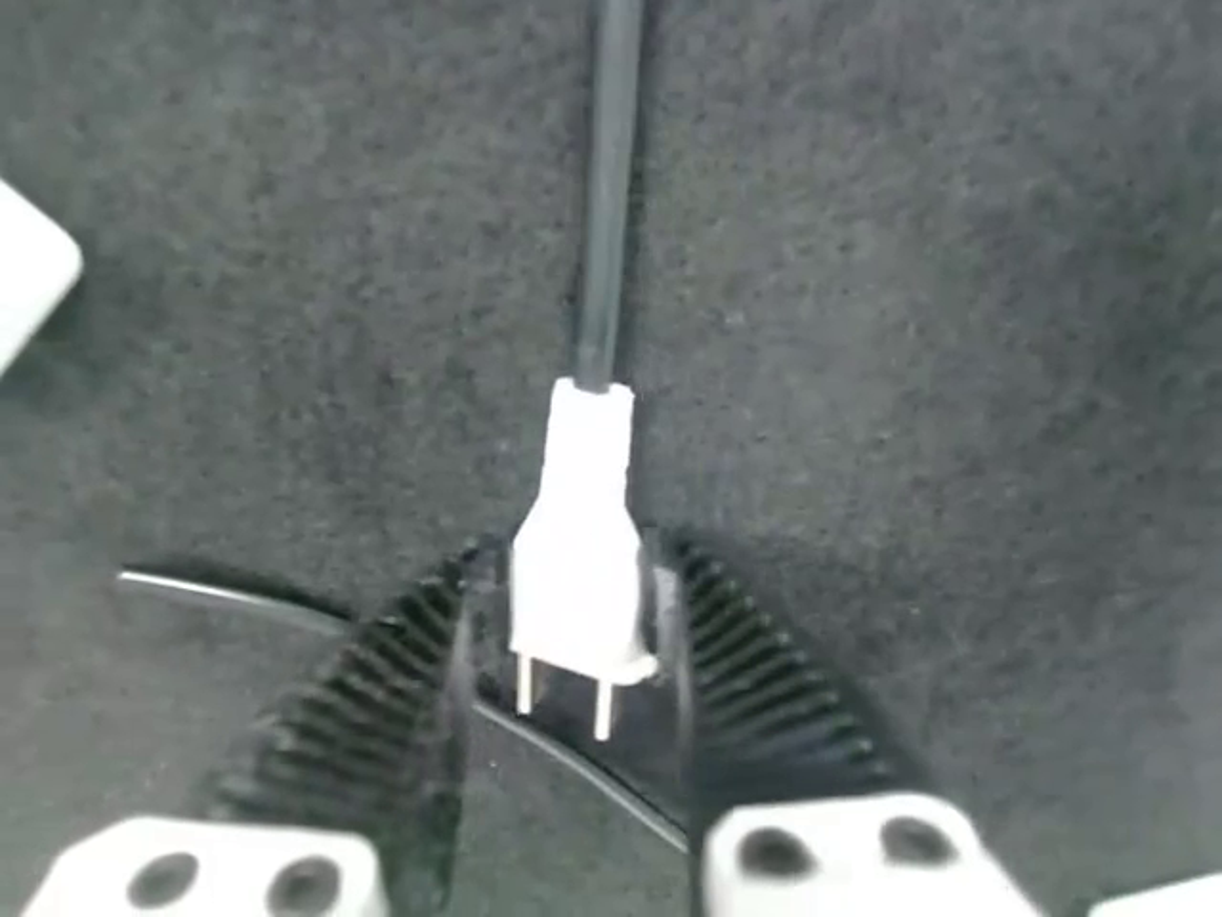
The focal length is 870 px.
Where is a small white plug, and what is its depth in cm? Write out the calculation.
Position in the image: (575, 564)
Edge pixels: (511, 565), (640, 554)
Apparent size = √((640 - 511)² + (565 - 554)²) = 129 px
Real size ≈ 1.8 cm
Depth = focal length × real size / apparent size = 870 × 1.8 / 129 = 12.1 cm
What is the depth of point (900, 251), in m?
0.102
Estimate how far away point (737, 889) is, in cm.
7.3
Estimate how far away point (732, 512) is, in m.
0.122
